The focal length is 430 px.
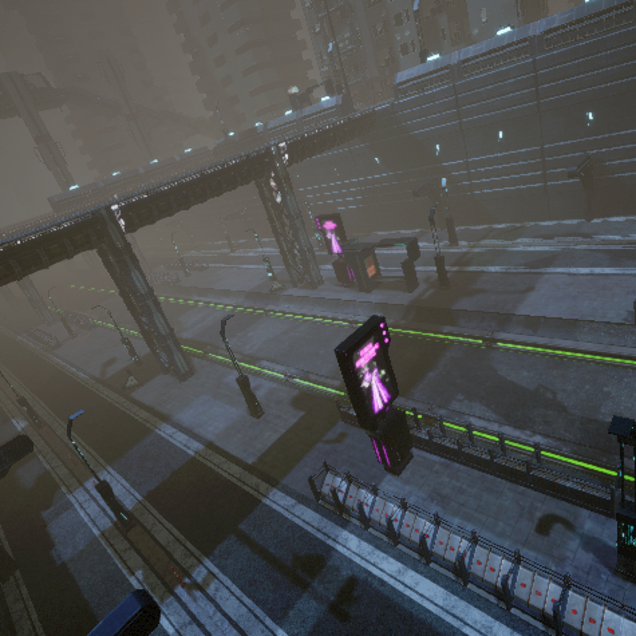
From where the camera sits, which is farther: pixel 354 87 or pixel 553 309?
pixel 354 87

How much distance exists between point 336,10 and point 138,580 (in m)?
57.0

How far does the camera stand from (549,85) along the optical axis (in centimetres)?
2956

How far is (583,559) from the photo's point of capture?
473 inches

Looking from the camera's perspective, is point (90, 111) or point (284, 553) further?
point (90, 111)

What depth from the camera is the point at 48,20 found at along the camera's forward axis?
71195 millimetres

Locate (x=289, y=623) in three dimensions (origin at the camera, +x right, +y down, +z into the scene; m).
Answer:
(-0.84, 9.07, 12.95)

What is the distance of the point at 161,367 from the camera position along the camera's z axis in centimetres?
3048

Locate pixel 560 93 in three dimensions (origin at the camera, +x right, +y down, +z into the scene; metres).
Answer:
(16.83, -15.65, 29.39)

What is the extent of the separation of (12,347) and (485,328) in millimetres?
52104

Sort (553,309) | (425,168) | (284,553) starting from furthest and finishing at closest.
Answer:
(425,168) > (553,309) > (284,553)

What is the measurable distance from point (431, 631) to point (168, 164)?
63260mm

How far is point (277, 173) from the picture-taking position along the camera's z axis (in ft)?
107

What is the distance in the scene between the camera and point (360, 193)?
45.3 m

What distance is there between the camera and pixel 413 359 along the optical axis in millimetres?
25017

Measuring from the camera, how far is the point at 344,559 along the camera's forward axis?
14211 millimetres

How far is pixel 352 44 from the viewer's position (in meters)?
49.5

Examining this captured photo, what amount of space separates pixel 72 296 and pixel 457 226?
206 feet

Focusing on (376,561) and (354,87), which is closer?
(376,561)

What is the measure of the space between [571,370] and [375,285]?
1559 centimetres

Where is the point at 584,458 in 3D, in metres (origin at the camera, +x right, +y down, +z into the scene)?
(9.36, 4.92, 15.14)

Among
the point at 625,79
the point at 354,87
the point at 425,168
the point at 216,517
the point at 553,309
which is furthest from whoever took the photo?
the point at 354,87

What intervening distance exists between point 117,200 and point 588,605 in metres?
27.3
